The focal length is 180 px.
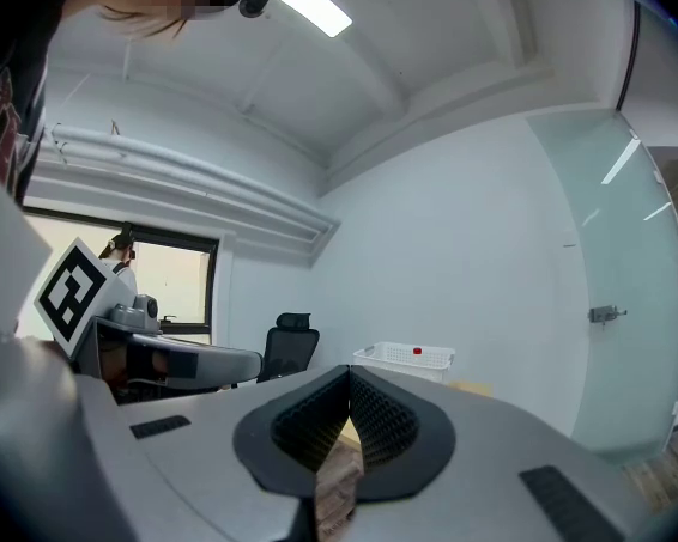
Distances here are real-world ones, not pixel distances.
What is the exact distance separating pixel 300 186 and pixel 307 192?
0.12m

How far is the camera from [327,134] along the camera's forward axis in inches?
84.07

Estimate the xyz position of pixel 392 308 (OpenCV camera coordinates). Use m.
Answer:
(0.434, 0.305, 1.424)

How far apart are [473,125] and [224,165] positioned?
7.610ft

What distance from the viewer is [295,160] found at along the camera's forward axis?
2.17 metres

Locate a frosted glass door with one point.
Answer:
(618, 285)

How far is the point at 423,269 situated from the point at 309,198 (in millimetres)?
1686

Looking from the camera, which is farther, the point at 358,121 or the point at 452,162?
the point at 358,121

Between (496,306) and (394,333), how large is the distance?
0.78 meters

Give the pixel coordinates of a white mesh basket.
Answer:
(406, 355)

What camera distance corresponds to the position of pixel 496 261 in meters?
0.93

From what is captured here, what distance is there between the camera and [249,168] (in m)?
1.73

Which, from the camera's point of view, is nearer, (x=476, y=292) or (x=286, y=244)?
(x=476, y=292)

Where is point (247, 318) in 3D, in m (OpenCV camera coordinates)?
(-0.889, 0.456, 1.644)

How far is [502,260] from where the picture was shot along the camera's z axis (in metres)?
0.90

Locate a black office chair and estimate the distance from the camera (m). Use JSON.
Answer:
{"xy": [285, 346], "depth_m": 1.509}

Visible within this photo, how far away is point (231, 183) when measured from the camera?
123.9 cm

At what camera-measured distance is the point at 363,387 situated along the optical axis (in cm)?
9.0

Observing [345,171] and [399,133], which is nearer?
[399,133]

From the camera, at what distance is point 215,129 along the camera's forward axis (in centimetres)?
145.3
